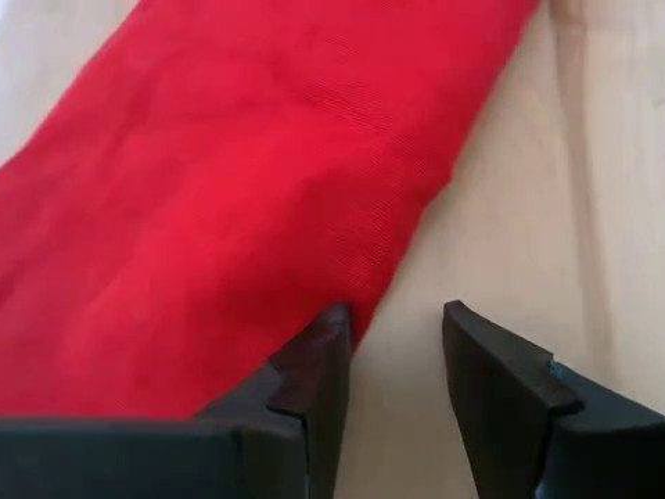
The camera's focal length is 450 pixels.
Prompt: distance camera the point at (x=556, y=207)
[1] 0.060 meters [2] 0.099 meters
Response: 2

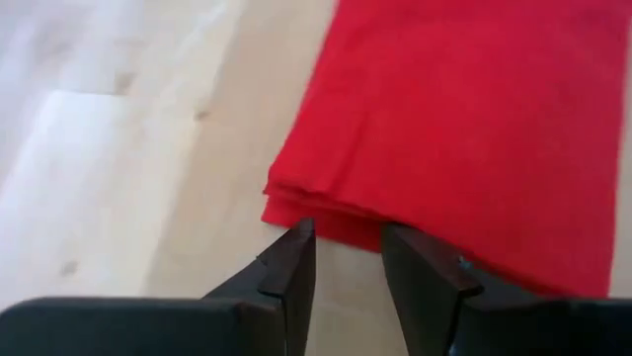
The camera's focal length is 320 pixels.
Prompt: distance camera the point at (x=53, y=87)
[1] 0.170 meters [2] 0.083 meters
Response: 1

